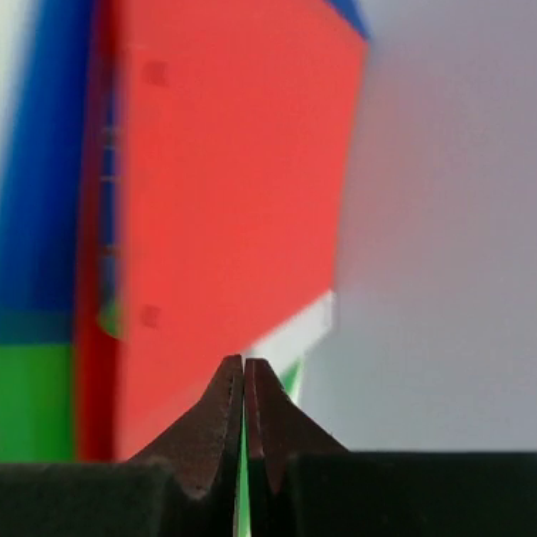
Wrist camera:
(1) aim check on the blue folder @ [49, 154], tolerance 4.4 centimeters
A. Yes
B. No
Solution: B.
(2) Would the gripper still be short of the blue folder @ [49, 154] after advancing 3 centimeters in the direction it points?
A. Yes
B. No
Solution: A.
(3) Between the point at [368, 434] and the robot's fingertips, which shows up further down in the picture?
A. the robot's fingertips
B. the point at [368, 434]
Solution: B.
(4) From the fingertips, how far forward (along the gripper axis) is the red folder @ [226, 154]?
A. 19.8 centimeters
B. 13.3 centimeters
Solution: B.
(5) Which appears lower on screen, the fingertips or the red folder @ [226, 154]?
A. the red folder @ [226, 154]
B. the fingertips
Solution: B.
